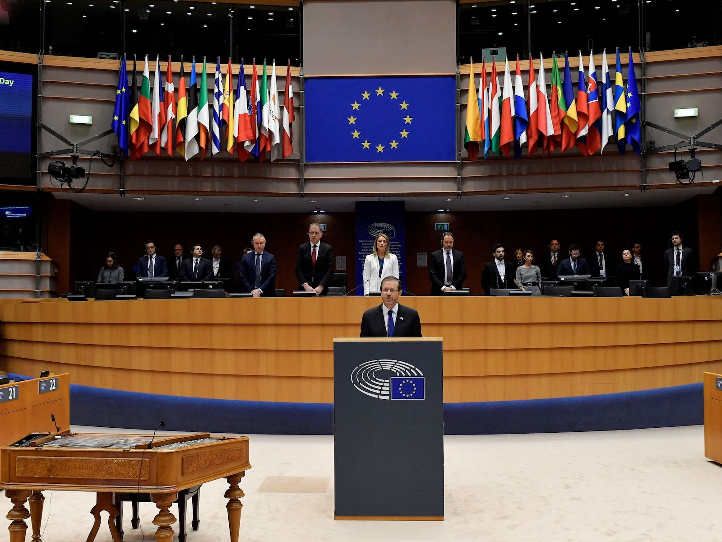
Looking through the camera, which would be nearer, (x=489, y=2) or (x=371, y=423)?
(x=371, y=423)

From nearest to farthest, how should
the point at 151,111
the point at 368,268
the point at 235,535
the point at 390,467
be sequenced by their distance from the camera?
the point at 235,535 < the point at 390,467 < the point at 368,268 < the point at 151,111

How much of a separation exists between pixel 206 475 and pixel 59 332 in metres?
5.03

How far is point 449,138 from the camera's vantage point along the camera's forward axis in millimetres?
10904

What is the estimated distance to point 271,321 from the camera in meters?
6.33

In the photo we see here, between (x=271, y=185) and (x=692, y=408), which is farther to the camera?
(x=271, y=185)

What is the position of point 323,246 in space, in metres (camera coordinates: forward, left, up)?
(7.33, 0.42, 0.27)

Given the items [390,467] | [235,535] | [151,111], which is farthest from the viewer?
[151,111]

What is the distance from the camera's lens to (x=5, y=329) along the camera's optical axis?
8045 millimetres

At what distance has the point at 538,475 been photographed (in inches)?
196

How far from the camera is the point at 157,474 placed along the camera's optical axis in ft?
9.50

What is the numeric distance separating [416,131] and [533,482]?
7229mm

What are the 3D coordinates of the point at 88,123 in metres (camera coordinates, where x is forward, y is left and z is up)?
(10.79, 4.46, 2.41)

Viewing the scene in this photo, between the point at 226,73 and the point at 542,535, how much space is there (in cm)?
926

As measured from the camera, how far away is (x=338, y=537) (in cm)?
370

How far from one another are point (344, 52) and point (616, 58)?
4.37m

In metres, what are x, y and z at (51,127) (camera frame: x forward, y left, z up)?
(10.71, 5.02, 2.32)

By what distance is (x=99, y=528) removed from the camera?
11.7ft

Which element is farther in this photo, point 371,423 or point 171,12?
point 171,12

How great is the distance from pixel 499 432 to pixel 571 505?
2177 millimetres

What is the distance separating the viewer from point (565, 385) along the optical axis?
6.44 meters

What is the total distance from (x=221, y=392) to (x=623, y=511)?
3856 millimetres

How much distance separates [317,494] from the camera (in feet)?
14.9
